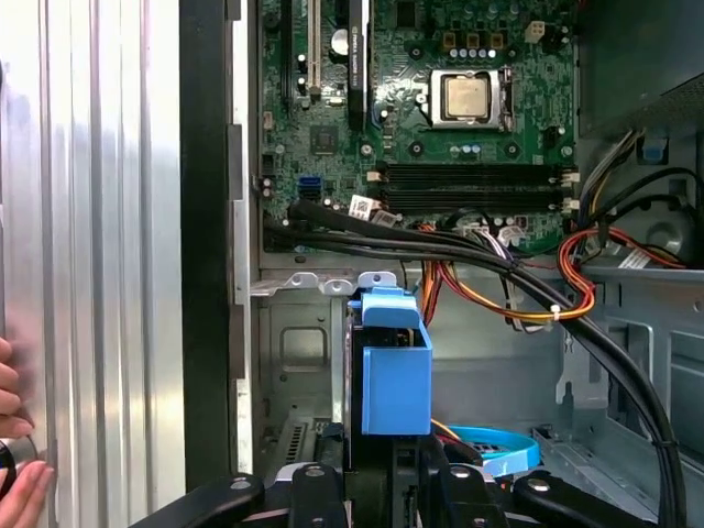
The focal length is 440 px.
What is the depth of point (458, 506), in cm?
9.0
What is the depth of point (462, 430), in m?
0.245
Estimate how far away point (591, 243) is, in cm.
33.0
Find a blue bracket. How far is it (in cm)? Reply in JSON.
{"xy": [397, 389], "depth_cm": 12.3}
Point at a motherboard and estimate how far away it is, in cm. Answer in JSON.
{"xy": [411, 110], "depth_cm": 33.5}
